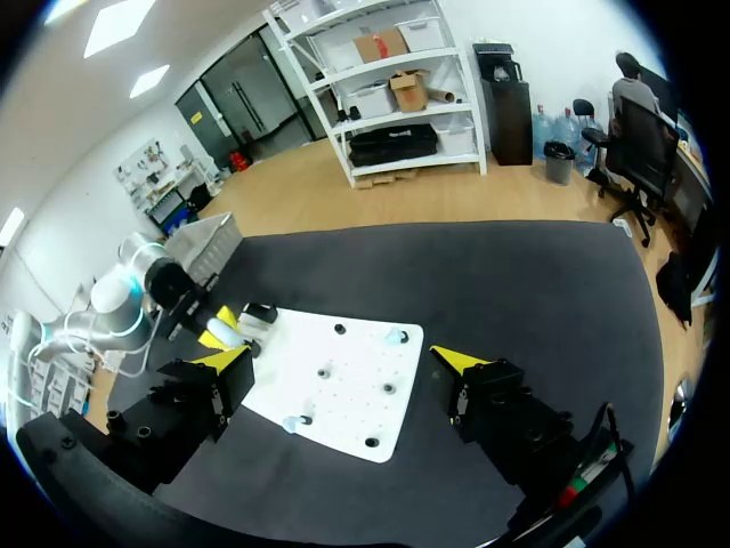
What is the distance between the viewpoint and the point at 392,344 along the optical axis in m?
0.27

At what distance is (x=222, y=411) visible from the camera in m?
0.07

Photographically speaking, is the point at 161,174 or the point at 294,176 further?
the point at 161,174

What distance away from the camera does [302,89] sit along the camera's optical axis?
9.316 ft

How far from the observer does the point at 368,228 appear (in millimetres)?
424

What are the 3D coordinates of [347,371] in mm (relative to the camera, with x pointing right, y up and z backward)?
(-3, -121, -261)

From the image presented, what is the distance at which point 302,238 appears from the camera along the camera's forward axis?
0.48 meters

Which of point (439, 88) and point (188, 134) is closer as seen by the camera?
point (439, 88)

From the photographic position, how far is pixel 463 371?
7.7cm

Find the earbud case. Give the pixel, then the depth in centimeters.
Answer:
(221, 336), 27.2 centimeters

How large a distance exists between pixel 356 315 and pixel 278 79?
3.94 m

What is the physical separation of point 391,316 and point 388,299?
27mm

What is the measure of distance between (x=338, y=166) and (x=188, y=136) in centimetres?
371.2

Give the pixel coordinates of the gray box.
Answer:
(204, 240)

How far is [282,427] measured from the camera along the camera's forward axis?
0.788ft

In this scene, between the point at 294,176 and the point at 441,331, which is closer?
the point at 441,331

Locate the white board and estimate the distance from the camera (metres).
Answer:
(342,400), 0.239 metres

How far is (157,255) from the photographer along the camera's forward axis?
1.000 ft

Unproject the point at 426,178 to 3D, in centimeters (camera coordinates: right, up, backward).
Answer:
(61.7, 71.4, -180.1)

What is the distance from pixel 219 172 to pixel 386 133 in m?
4.04
